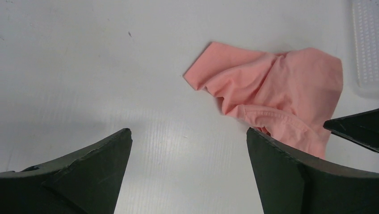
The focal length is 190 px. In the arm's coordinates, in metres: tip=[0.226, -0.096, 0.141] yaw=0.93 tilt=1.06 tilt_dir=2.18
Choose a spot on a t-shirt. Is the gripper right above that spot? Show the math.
T-shirt: at (268, 93)
Going straight down, the gripper lands at: (143, 131)
Offset right in the picture: about 0.197 m
Offset up in the picture: about 0.062 m
Picture right, in the arm's axes = (cos(yaw), sin(yaw)) = (cos(0.93), sin(0.93)) = (0.598, 0.802)
Picture up, in the arm's axes = (-sin(yaw), cos(yaw)) = (-0.802, 0.598)
Move = offset right * picture right + offset up * picture up = 0.197 * (0.598, 0.802) + 0.062 * (-0.802, 0.598) = (0.068, 0.195) m
New position = tip + move = (0.226, -0.096) + (0.068, 0.195) = (0.294, 0.099) m
Length of the move = sqrt(0.068^2 + 0.195^2) = 0.207 m
Lined up (within 0.02 m)? 0.207 >= 0.02, so no
